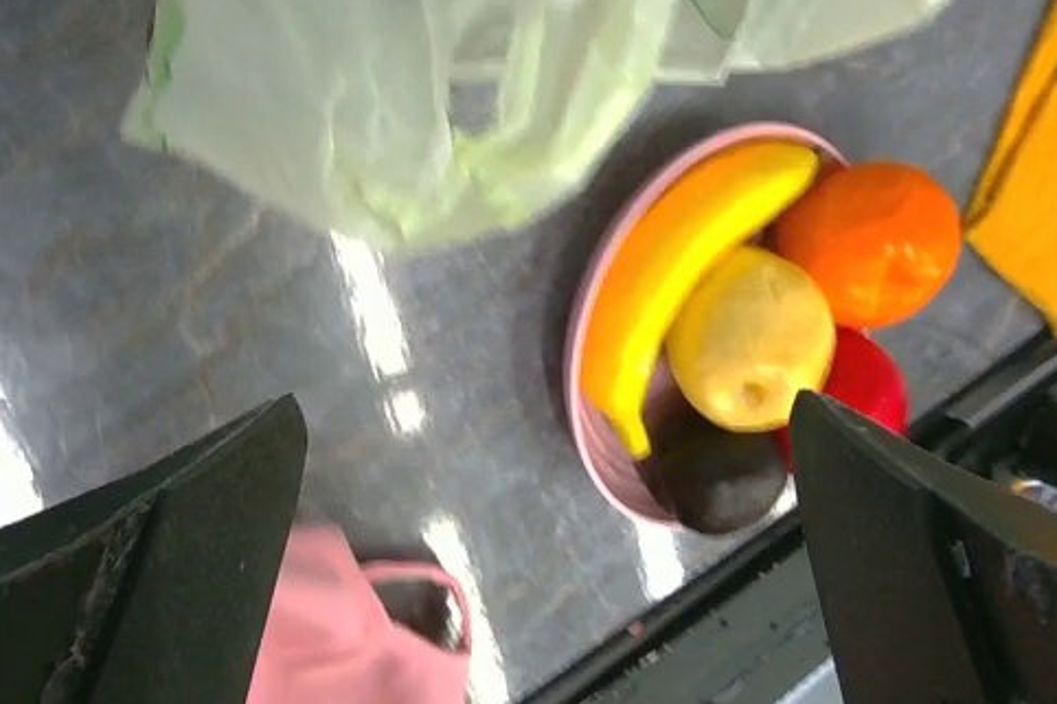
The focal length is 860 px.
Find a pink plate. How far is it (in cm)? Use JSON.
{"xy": [608, 459], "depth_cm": 39.4}
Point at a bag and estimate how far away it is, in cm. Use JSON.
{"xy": [422, 9], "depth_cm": 20.1}
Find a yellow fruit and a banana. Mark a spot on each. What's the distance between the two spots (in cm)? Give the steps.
Yellow fruit: at (753, 327), depth: about 35.5 cm
Banana: at (744, 185), depth: about 37.2 cm
Offset in the image plane: about 6.1 cm
Depth offset = 37.2 - 35.5 = 1.7 cm
Total distance = sqrt(offset in the image plane^2 + depth offset^2) = sqrt(6.1^2 + 1.7^2) = 6.3 cm
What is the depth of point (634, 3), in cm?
20.7
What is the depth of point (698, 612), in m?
0.507
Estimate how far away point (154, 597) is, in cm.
9.3
